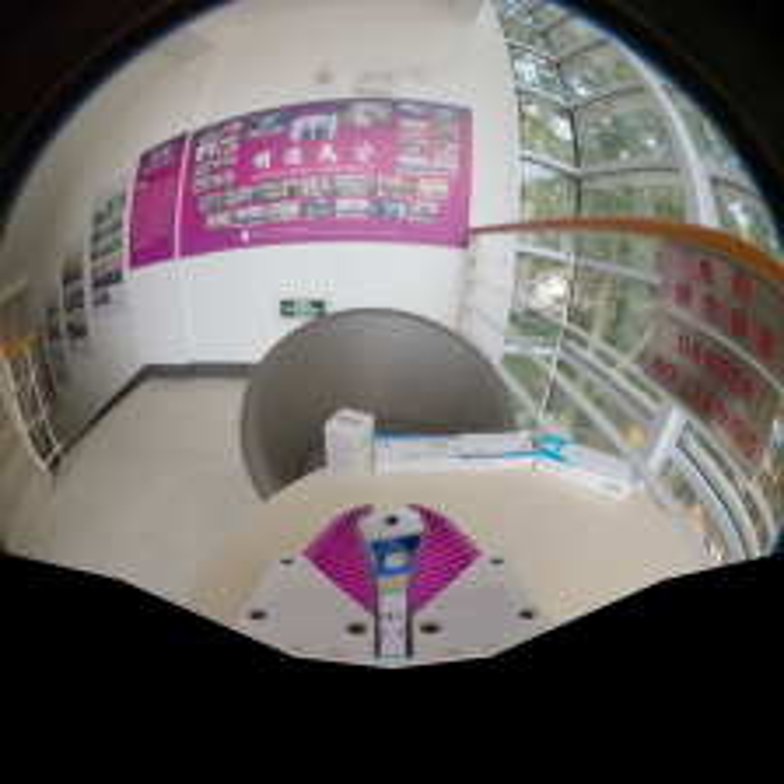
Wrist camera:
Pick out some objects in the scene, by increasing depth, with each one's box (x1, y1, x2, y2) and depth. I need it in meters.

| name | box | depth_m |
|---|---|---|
| white medicine box | [326, 410, 374, 483] | 0.332 |
| white medicine box | [539, 434, 634, 497] | 0.369 |
| white medicine box | [374, 434, 462, 472] | 0.389 |
| white medicine box | [458, 430, 536, 472] | 0.400 |
| gray chair | [242, 308, 518, 497] | 1.011 |
| purple wall poster | [182, 98, 472, 256] | 1.657 |
| green exit sign | [280, 301, 326, 318] | 2.135 |

